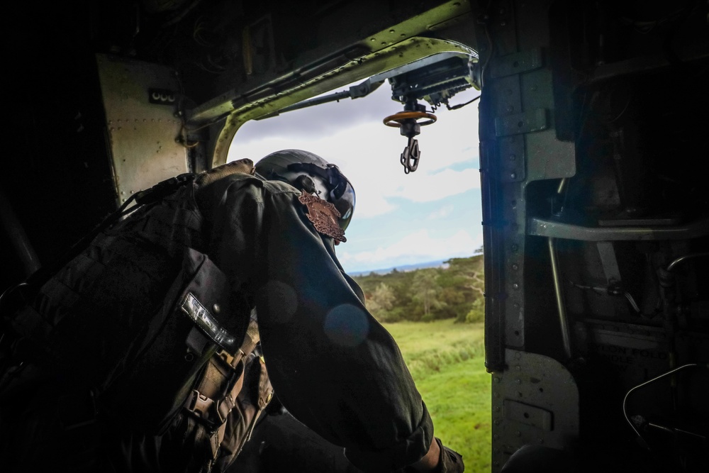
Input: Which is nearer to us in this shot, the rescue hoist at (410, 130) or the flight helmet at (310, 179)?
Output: Of the rescue hoist at (410, 130) and the flight helmet at (310, 179), the shallower in depth is the flight helmet.
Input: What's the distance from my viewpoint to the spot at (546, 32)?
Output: In this image, the depth of the spot at (546, 32) is roughly 116.1cm.
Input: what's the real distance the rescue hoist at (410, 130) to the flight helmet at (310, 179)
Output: The 3D distance between the rescue hoist at (410, 130) and the flight helmet at (310, 179) comes to 81.0cm.
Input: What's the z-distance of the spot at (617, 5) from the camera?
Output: Seen from the camera, the spot at (617, 5) lies at a depth of 111.1cm.
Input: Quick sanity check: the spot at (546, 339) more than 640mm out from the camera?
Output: yes
